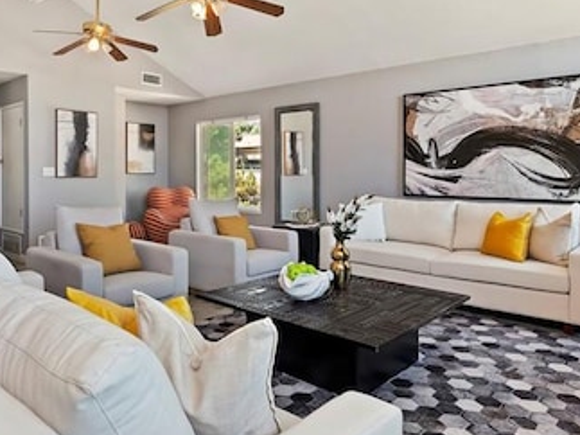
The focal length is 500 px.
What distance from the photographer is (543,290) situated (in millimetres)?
4008

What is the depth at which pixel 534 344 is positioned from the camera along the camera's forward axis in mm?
3733

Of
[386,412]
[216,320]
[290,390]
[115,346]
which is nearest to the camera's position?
[115,346]

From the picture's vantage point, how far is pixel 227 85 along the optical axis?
7.20 meters

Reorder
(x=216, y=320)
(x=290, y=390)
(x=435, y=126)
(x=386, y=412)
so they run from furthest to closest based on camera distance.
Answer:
1. (x=435, y=126)
2. (x=216, y=320)
3. (x=290, y=390)
4. (x=386, y=412)

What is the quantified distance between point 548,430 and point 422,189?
345cm

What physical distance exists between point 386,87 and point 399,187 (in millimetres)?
1173

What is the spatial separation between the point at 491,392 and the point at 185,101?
6.42 m

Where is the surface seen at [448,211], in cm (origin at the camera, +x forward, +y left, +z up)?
(504, -143, 9)

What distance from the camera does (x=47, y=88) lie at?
569 cm

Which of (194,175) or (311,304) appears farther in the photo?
(194,175)

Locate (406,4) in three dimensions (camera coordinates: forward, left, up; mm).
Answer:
(4808, -1081, 2044)

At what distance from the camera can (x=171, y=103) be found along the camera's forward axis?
8.15m

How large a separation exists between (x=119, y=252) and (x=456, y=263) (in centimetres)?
270

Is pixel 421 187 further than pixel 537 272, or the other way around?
pixel 421 187

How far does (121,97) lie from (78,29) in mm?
1329

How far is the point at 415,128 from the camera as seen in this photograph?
576 centimetres

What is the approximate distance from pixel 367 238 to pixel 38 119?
4.09 meters

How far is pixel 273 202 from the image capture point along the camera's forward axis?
23.5 feet

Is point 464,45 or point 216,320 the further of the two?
point 464,45

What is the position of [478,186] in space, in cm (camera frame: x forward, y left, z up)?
(547, -185, 36)

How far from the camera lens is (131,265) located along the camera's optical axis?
3.75 m

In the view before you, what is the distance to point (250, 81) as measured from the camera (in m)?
6.96
